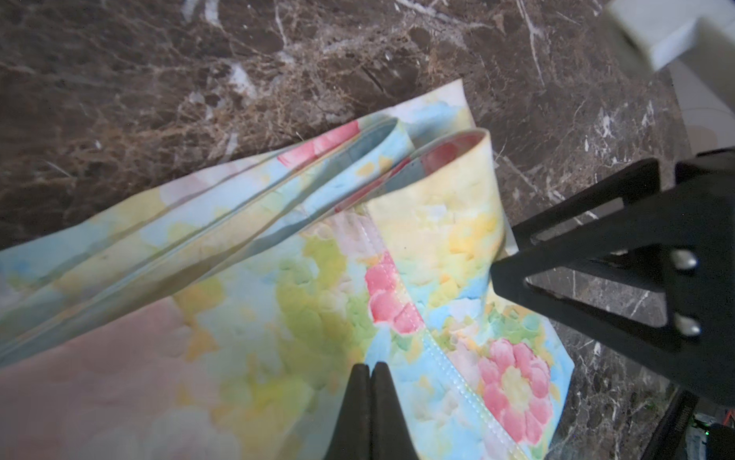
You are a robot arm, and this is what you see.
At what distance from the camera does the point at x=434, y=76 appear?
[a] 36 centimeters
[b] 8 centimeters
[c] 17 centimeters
c
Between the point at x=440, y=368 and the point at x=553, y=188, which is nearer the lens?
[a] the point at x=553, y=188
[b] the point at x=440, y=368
b
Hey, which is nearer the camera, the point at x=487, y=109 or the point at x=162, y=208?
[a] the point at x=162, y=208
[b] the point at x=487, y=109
a
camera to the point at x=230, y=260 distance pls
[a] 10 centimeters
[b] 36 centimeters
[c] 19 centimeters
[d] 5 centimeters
a
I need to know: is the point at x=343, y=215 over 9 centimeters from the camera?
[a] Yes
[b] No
a
